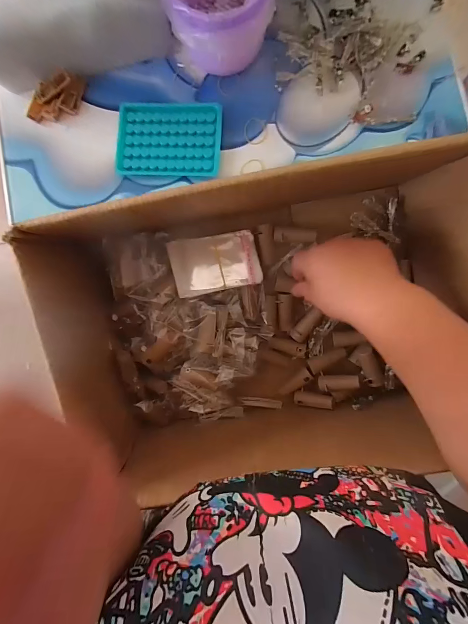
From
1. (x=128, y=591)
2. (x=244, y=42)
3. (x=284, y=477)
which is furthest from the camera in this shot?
(x=244, y=42)

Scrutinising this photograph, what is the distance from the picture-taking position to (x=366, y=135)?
0.37 metres

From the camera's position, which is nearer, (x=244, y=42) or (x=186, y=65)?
(x=244, y=42)

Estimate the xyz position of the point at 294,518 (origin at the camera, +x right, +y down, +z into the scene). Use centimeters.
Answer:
(4.3, 14.5, 20.8)

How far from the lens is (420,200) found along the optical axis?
1.039ft

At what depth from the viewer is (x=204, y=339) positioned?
352mm

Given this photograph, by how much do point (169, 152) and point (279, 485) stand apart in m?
0.39

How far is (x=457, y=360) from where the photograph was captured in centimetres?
22.6

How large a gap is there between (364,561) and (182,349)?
247 mm

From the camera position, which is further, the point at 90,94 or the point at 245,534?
the point at 90,94

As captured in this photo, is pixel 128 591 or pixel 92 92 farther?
pixel 92 92

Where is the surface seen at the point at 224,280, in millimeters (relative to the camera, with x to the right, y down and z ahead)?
(-12, -37, 352)

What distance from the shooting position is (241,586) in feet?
0.61

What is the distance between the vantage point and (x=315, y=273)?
28.0 cm

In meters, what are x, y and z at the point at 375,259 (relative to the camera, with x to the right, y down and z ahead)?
(0.125, -0.046, 0.262)

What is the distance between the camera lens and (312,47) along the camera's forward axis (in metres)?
0.35

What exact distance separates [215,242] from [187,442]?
0.24 meters

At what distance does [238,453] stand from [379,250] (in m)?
0.26

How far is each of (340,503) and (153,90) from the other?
1.660 ft

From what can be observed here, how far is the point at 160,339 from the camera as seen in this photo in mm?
329

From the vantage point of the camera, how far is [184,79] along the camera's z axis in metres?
0.39

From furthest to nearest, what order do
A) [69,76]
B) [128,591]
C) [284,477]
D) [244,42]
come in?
[69,76] > [244,42] > [284,477] > [128,591]

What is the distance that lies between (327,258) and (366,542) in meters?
0.21
